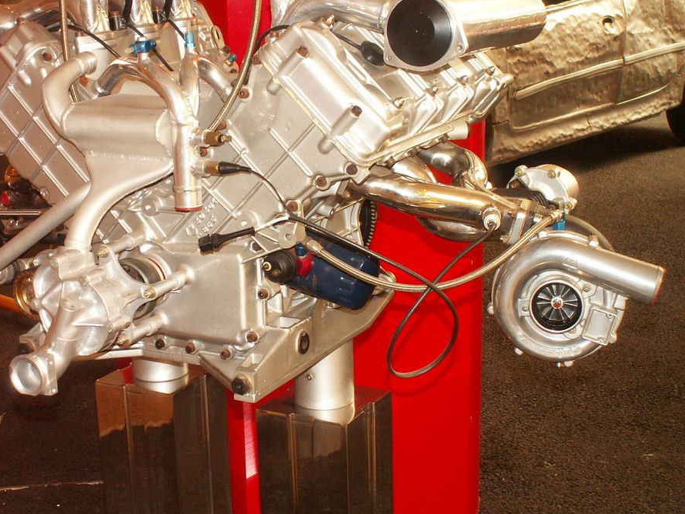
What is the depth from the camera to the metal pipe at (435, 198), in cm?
163.6
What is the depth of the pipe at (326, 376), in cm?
184.5
